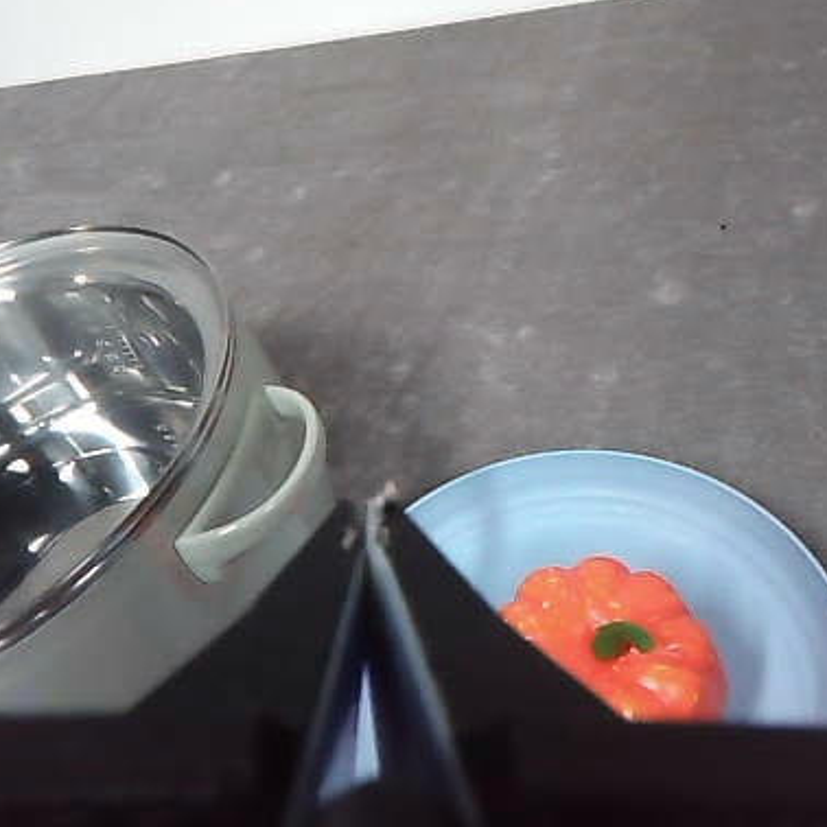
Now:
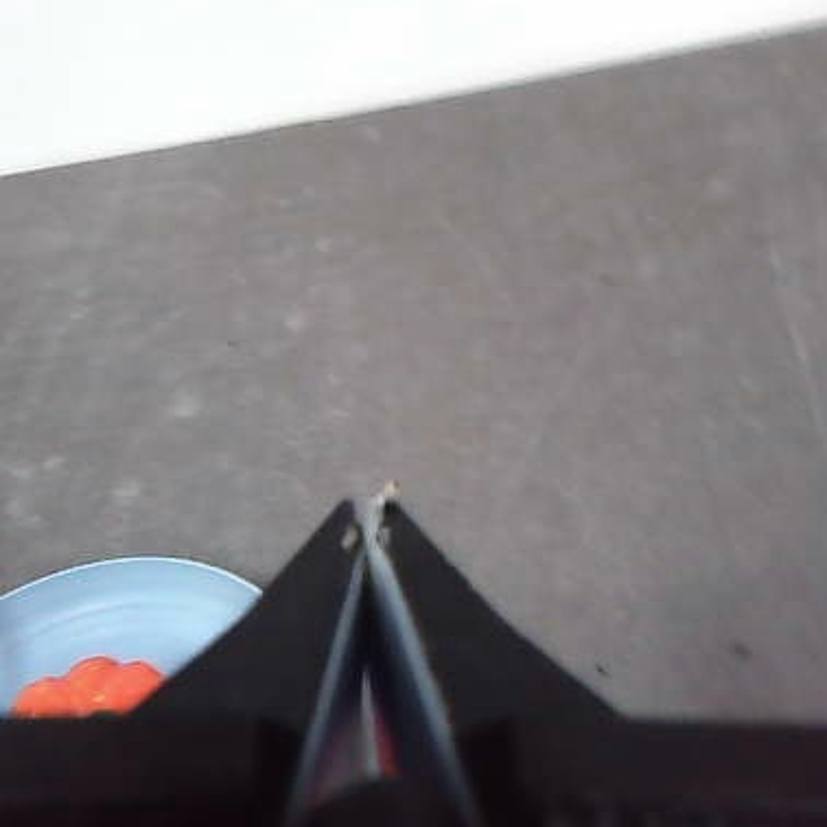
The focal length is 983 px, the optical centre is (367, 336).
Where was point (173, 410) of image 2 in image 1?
[655, 294]
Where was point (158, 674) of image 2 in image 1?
[670, 591]
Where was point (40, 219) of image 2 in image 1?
[507, 70]
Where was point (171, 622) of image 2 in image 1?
[660, 527]
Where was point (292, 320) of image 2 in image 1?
[799, 207]
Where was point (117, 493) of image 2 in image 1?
[592, 376]
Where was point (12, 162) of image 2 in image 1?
[478, 6]
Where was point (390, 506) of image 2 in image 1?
on the gripper
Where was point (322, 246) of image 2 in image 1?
out of view
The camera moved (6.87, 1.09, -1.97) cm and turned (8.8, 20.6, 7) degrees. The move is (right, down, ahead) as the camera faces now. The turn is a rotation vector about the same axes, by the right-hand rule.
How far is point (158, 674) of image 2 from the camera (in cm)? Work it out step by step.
Same point in image 1: (670, 591)
Lens distortion: small
Without the rotation = (670, 591) rotated by (-8.8, -20.6, -7) degrees = (351, 726)
Parallax in x = 351 - 158 = 193 px
Pixels from centre = 351 - 367 = -16 px
Depth = (focal length × move right - pixels from centre × move ahead) / parallax = (983 × 6.87 - (-16) × (-1.97)) / 193 = (6753.21 - 31.52) / 193 = 6721.69 / 193 = 34.8 cm
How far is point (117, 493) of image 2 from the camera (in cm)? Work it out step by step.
Same point in image 1: (592, 376)
Lens distortion: small
Without the rotation = (592, 376) rotated by (-8.8, -20.6, -7) degrees = (248, 522)
Parallax in x = 248 - 117 = 131 px
Pixels from centre = 248 - 367 = -119 px
Depth = (focal length × move right - pixels from centre × move ahead) / parallax = (983 × 6.87 - (-119) × (-1.97)) / 131 = (6753.21 - 234.43) / 131 = 6518.78 / 131 = 49.8 cm
